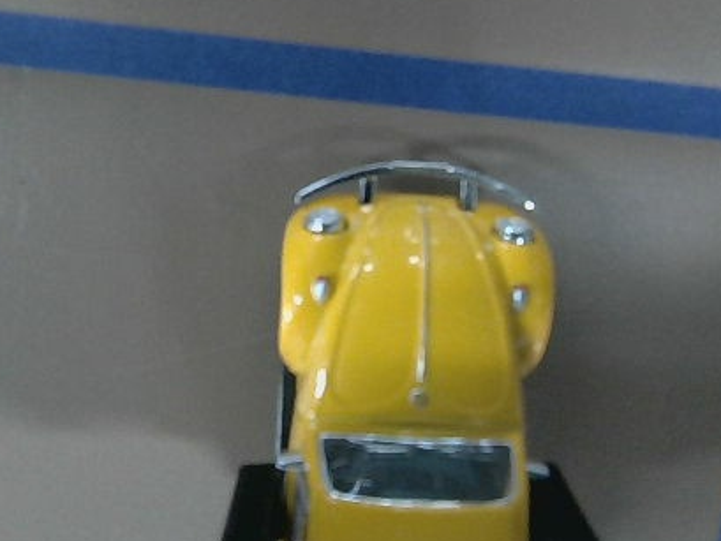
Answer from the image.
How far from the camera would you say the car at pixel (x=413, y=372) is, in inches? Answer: 5.3 in.
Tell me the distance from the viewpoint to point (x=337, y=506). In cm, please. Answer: 12.8 cm.
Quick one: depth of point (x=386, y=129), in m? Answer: 0.162 m.
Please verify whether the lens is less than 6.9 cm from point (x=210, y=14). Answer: No.
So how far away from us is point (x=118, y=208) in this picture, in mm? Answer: 163 mm.
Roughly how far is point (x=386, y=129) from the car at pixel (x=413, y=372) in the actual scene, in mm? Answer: 53 mm.
